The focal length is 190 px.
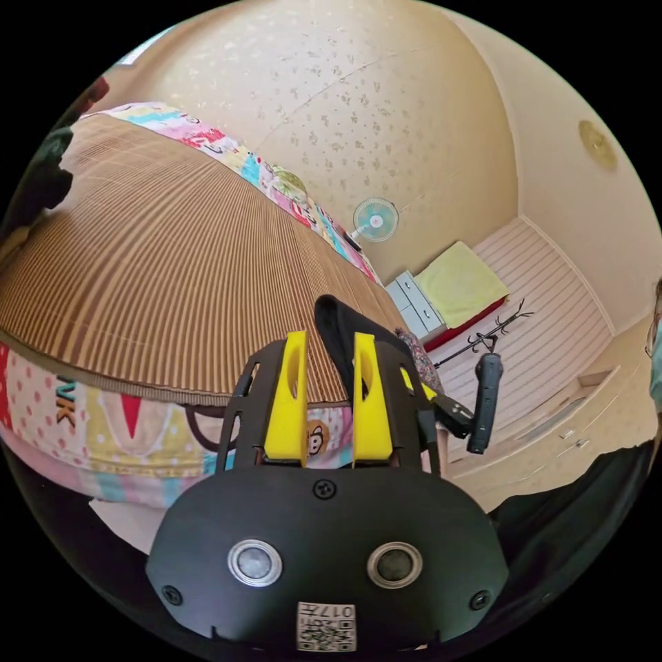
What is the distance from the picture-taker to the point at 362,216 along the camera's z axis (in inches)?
62.72

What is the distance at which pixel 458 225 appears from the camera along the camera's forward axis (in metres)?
2.184

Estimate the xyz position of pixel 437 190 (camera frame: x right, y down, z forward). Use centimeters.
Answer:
(121.6, -173.2, 169.8)

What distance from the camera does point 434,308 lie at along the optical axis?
7.605 feet

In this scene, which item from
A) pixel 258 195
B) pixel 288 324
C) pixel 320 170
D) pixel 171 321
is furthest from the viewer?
pixel 320 170

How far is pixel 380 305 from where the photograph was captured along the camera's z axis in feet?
3.841

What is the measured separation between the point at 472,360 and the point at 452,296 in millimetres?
954

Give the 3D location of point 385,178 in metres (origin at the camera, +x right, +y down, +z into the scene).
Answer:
(0.508, -1.594, 1.512)

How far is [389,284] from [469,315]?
123.7 centimetres

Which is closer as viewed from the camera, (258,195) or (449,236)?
(258,195)

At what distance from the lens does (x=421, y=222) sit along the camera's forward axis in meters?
2.056

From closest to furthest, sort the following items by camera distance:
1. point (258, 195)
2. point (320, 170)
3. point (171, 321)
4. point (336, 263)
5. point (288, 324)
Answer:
point (171, 321) → point (288, 324) → point (258, 195) → point (336, 263) → point (320, 170)

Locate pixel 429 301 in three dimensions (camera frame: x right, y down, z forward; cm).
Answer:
(126.3, -49.0, 237.9)

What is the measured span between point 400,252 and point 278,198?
1983 millimetres

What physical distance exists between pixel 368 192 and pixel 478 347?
7.750 feet

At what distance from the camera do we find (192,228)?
0.937ft

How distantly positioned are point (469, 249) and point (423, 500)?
324.9 centimetres

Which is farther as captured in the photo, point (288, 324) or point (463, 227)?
point (463, 227)

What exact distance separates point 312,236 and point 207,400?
0.934 m

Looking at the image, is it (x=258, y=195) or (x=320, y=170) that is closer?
(x=258, y=195)

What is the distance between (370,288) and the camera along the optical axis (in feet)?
4.052

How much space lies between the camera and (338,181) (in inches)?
57.47

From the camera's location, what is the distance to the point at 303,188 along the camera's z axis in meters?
1.212
